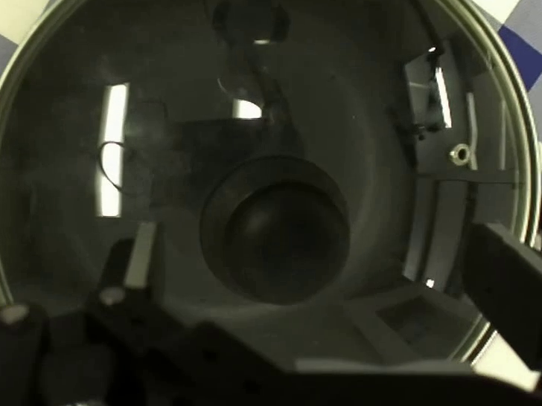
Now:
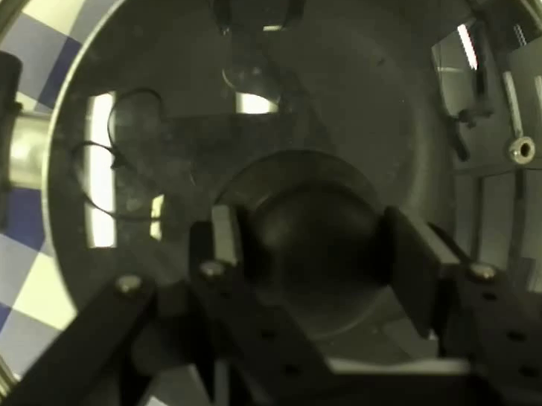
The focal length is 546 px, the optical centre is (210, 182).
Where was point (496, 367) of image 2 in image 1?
on the gripper
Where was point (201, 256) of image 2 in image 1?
moved
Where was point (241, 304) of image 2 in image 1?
on the gripper
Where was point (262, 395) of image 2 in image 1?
on the gripper
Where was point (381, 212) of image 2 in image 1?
moved
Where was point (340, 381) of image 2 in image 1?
on the gripper
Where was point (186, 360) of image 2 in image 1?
on the gripper
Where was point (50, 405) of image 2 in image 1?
on the gripper
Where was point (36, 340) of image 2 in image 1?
out of view
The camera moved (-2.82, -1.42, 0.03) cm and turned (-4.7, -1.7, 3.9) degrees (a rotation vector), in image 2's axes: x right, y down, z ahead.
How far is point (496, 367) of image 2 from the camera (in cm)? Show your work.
Match in image 1: it moves with the camera, so can't triangulate
Depth by eye ≈ 8.9 cm
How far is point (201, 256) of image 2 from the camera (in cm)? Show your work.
Match in image 1: it moved, so can't triangulate
Depth by eye ≈ 14.3 cm
